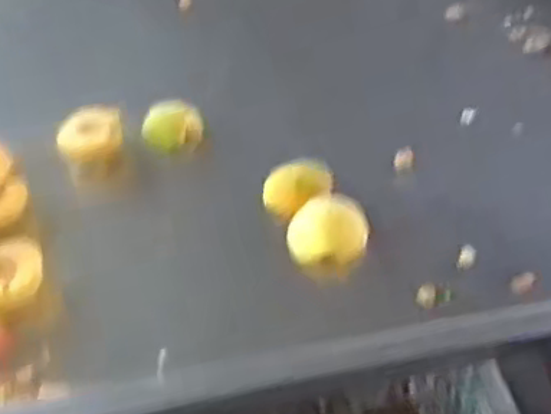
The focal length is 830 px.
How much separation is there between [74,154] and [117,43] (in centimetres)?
67.6

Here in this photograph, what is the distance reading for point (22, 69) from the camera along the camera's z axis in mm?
1389

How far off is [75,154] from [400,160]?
287mm

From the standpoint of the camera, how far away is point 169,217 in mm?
725

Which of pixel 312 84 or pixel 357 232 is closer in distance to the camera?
pixel 357 232

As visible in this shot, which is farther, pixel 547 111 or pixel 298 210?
pixel 547 111

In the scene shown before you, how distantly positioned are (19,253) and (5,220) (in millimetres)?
46

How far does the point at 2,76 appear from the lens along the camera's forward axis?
54.87 inches

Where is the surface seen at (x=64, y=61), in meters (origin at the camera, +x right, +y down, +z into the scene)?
(-0.355, -0.245, 1.386)

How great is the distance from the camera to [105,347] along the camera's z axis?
0.708 meters

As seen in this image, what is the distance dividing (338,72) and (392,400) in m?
0.397

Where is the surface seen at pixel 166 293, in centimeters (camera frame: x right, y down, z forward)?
(-9.6, 7.7, 73.0)

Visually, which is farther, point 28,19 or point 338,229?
point 28,19

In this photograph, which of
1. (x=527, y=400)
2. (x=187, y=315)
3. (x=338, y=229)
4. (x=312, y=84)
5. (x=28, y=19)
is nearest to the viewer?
(x=338, y=229)

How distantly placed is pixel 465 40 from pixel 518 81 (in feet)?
0.269

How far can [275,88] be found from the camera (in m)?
0.947

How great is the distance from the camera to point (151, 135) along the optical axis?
0.753m

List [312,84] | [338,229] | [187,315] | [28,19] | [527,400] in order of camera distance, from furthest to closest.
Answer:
1. [28,19]
2. [312,84]
3. [527,400]
4. [187,315]
5. [338,229]

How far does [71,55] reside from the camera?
1.383 meters

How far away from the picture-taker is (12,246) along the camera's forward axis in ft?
2.143

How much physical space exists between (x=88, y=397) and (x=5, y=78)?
3.022 ft

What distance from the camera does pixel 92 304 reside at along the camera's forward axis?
718 millimetres

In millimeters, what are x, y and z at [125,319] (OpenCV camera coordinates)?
(-130, 98, 719)
